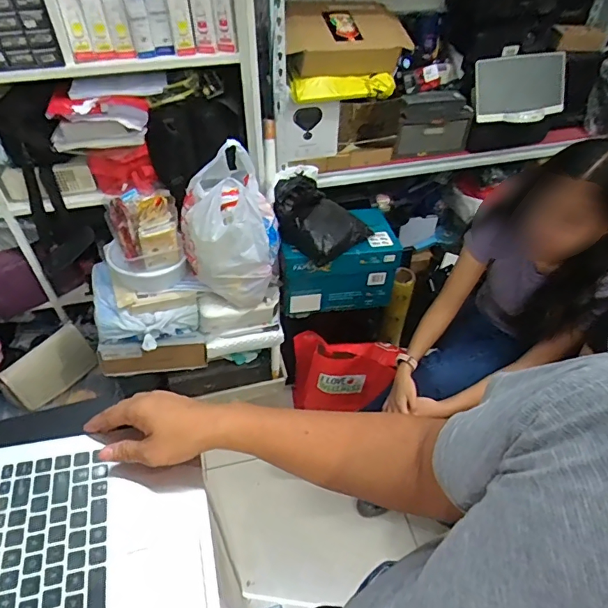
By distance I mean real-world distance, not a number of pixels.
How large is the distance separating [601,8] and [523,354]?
111.4 cm

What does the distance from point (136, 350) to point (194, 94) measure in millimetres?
681

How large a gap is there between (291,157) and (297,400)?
84.6 centimetres

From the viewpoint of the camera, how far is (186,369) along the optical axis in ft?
4.467

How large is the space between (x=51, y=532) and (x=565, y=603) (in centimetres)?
45.0

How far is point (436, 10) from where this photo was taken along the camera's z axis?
143.5 cm

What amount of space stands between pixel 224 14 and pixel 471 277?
2.812ft

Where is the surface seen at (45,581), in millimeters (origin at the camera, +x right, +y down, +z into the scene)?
(-238, 255, 432)

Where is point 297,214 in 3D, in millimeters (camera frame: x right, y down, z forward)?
(-19, -259, 1356)

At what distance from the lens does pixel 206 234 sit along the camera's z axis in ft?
3.706

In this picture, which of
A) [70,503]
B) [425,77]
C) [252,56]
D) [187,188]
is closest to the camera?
[70,503]

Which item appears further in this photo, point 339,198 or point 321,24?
point 339,198

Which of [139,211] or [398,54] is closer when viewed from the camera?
[139,211]

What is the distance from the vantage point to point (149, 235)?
3.685 ft

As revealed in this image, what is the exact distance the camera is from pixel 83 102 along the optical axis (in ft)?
3.589

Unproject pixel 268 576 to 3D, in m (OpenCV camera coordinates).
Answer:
(-0.106, 0.817, 1.408)

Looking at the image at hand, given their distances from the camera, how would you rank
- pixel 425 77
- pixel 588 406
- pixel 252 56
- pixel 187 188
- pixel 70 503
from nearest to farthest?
1. pixel 588 406
2. pixel 70 503
3. pixel 252 56
4. pixel 187 188
5. pixel 425 77

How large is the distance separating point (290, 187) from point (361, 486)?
0.966 meters

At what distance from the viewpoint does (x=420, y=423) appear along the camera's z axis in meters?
0.475

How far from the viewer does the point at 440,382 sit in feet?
3.701

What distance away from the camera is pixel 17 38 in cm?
99.5

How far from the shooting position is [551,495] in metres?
0.252
